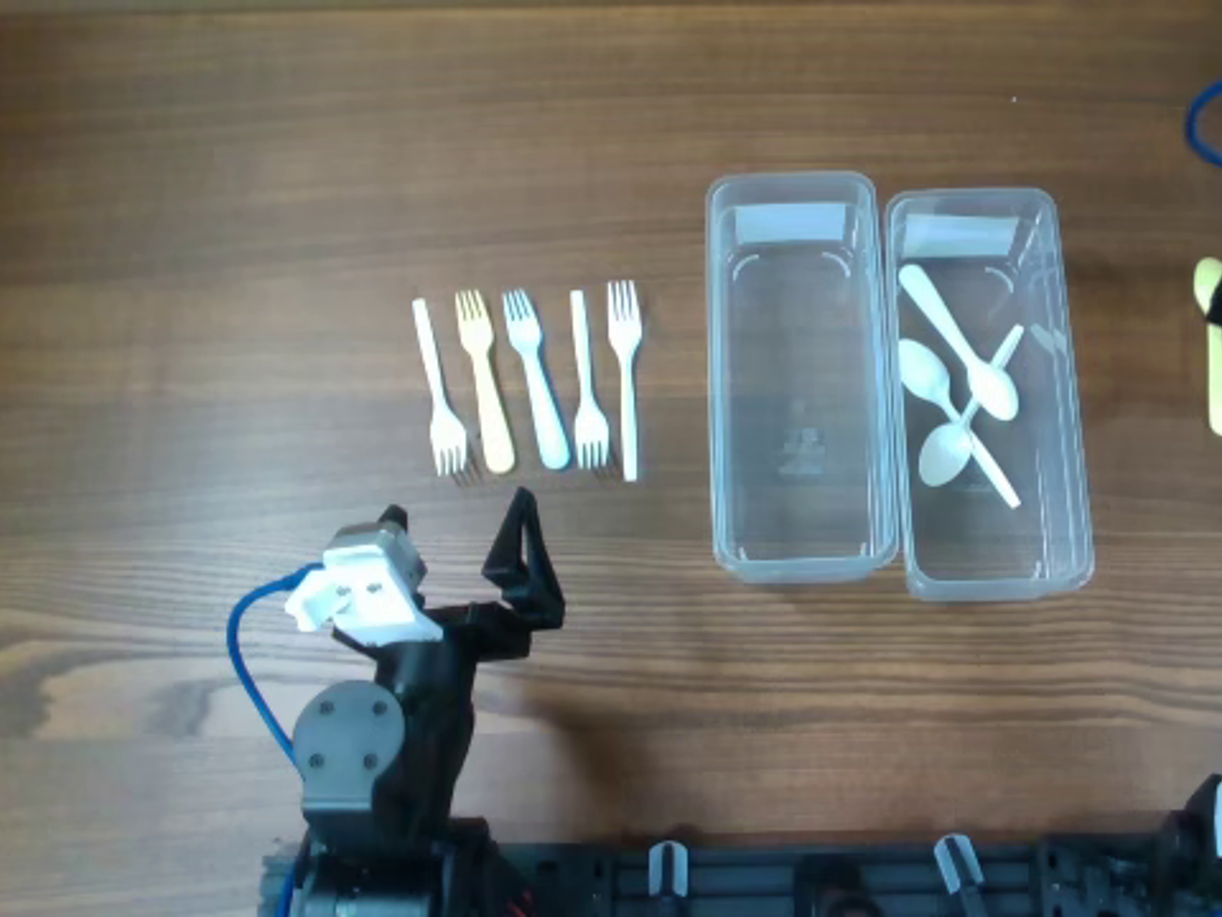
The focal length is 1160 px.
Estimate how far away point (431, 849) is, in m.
0.633
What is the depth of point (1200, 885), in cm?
69.4
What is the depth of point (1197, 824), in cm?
71.3
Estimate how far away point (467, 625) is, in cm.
67.6
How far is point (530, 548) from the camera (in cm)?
73.4
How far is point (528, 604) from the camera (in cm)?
69.9
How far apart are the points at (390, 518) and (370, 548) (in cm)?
2.9
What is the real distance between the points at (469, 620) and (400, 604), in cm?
5.1
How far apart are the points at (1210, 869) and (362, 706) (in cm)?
48.7
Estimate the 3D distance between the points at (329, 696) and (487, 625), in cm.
10.6
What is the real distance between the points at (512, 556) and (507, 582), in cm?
1.6
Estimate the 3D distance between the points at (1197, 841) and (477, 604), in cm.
45.5
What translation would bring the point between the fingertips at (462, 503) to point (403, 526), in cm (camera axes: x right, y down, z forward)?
-4.3, 1.6, 1.5
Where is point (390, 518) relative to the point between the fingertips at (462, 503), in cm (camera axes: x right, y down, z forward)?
-4.8, 1.0, 0.4
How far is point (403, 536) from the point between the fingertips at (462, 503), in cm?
5.0
